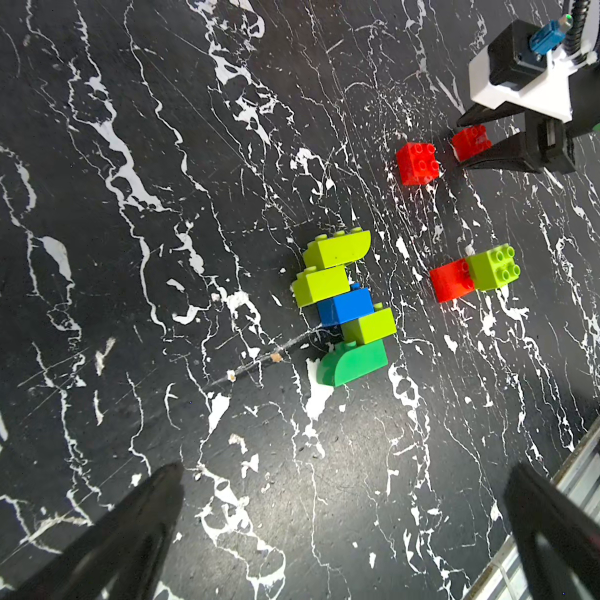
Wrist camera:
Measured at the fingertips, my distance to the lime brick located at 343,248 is 7 in.
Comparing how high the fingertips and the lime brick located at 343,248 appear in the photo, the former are lower.
